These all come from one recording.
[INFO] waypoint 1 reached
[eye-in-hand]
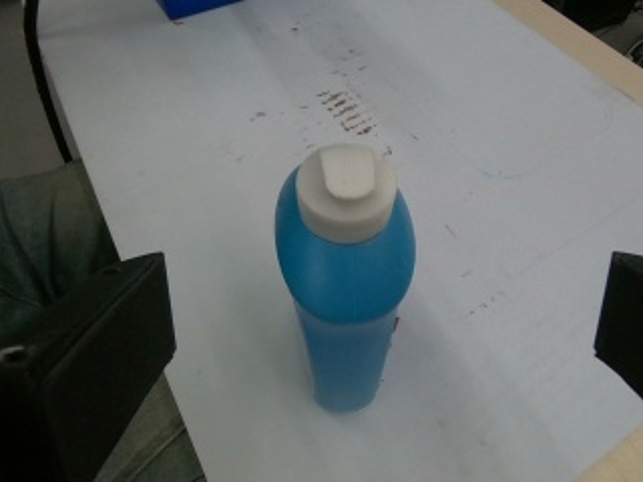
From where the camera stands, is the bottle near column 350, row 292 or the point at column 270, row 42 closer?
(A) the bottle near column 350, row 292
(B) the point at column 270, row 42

(A)

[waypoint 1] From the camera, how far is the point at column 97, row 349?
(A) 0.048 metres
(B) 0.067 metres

(B)

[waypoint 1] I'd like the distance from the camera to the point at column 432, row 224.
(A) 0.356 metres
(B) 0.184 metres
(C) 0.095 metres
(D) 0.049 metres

(A)

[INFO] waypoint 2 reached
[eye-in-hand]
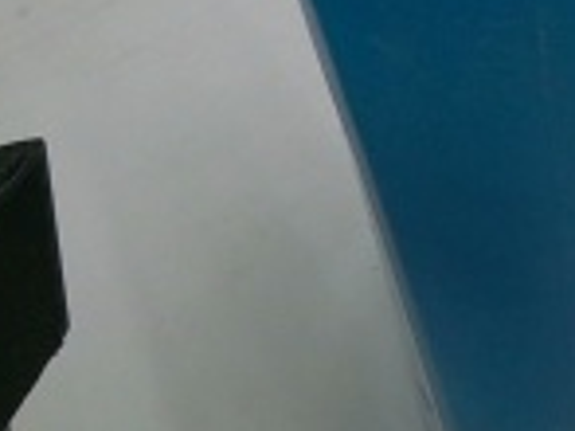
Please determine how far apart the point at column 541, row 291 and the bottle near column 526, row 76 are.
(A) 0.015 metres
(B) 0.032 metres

(B)

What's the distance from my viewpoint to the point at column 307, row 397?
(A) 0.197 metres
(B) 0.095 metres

(A)

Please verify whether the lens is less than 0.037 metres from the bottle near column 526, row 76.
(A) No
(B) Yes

(A)

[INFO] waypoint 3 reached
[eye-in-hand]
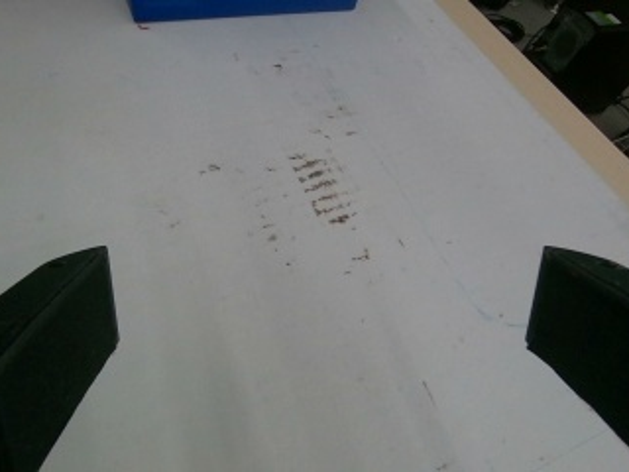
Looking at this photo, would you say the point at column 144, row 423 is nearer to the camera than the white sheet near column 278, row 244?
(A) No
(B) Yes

(B)

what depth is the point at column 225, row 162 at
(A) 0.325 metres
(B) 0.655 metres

(A)

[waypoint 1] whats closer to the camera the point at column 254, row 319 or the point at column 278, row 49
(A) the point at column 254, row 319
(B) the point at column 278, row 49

(A)

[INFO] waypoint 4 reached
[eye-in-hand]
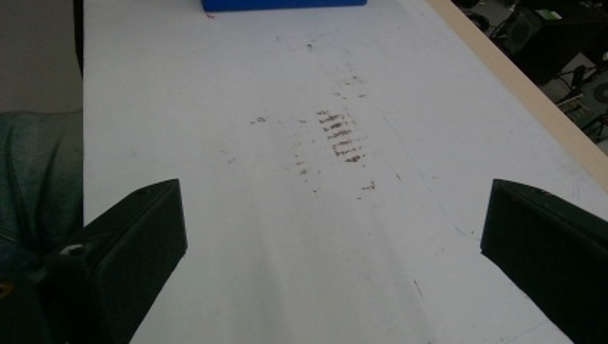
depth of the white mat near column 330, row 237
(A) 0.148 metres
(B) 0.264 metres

(B)

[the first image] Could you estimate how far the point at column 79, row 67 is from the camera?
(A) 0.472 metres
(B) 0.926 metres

(A)

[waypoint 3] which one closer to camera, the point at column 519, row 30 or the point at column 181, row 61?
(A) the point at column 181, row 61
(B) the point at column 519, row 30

(A)

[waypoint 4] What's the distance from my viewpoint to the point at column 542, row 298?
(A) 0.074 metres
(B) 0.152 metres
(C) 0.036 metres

(A)

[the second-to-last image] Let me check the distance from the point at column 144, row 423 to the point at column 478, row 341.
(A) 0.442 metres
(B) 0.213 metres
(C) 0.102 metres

(B)

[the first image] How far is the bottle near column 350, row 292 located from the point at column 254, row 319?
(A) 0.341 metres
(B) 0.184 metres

(B)

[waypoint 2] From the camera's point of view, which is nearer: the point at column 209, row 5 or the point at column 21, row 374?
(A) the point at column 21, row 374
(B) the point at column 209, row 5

(A)

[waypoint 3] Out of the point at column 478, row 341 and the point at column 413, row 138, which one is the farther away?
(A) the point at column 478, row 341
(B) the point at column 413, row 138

(B)

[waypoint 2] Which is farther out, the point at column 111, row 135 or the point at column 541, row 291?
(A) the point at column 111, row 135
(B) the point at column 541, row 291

(A)

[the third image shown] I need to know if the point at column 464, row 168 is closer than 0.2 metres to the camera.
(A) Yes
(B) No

(B)

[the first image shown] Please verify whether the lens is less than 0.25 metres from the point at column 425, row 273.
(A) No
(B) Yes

(A)

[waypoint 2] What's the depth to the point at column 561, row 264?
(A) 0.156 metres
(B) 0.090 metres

(B)

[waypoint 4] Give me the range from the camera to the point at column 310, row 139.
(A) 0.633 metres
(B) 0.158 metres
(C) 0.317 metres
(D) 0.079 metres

(C)

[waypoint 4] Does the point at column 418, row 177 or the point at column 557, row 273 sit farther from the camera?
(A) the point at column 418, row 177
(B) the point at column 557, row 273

(A)

